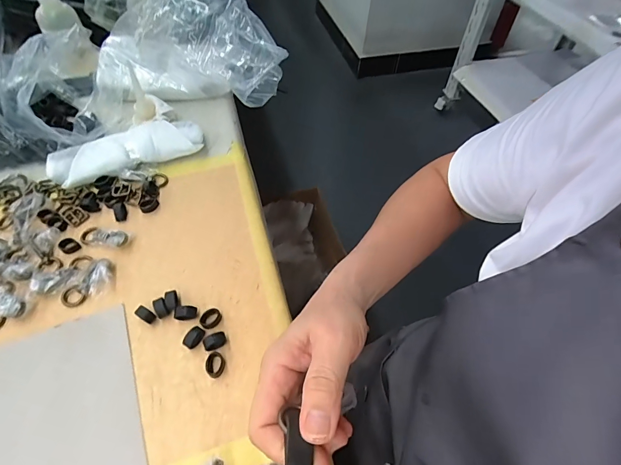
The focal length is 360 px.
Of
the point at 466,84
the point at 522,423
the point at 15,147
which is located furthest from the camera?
the point at 466,84

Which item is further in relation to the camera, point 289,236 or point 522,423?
point 289,236

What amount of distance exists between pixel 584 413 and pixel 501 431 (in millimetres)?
53

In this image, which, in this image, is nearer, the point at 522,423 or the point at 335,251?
the point at 522,423

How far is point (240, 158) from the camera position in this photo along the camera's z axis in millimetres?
502

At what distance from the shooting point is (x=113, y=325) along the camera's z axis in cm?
35.8

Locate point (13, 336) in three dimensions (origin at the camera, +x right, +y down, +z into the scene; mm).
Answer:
(-287, 101, 352)

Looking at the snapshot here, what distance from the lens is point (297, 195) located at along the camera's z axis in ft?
3.758

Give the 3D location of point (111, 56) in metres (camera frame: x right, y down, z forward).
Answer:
(-0.315, -0.280, 0.576)

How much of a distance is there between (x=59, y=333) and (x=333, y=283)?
0.901 feet

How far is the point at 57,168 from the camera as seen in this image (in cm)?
45.6

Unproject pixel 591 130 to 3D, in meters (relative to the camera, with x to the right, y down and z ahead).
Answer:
(0.159, -0.058, 0.207)

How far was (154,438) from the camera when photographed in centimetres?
30.2

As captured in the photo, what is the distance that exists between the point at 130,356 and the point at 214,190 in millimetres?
217

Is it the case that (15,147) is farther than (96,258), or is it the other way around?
(15,147)

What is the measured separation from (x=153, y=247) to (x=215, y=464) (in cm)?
24.1

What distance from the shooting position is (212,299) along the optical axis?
37.6cm

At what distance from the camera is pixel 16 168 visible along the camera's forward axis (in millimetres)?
489

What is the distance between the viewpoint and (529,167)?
0.245m

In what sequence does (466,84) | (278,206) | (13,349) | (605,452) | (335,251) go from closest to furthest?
(605,452), (13,349), (278,206), (335,251), (466,84)

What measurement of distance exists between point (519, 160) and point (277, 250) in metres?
0.821

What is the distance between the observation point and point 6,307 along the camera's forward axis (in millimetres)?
356

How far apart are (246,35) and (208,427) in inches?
19.35
